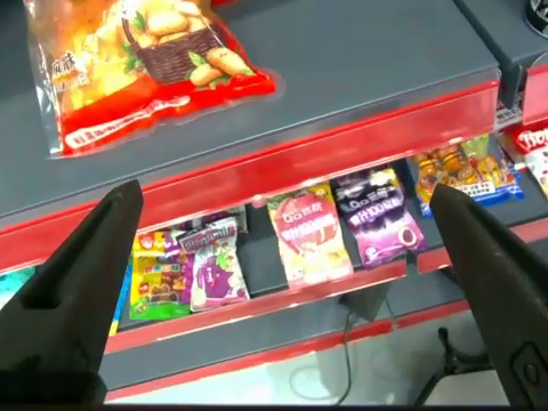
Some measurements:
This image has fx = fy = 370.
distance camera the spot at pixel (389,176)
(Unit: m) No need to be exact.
That's 0.65 metres.
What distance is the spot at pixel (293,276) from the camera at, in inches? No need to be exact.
Its depth is about 24 inches.
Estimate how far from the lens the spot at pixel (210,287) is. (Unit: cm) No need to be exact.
Its depth is about 62 centimetres.
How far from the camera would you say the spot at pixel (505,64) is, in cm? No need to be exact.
Approximately 26 centimetres.
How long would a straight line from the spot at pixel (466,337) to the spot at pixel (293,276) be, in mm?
Roughly 593 millimetres.
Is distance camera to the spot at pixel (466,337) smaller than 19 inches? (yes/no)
no
